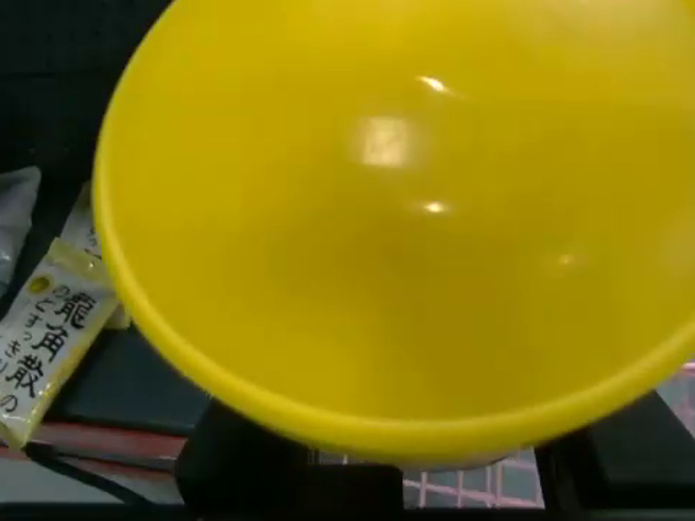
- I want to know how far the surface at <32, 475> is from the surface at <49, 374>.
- About 70.3 cm.
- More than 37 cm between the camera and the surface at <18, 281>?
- Yes.
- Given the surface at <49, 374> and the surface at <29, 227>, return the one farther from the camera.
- The surface at <29, 227>.
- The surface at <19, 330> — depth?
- About 53.1 cm.
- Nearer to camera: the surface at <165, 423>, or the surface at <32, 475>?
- The surface at <165, 423>.
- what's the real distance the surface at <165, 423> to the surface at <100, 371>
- About 10.1 cm.
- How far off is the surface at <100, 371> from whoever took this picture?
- About 51.5 cm.
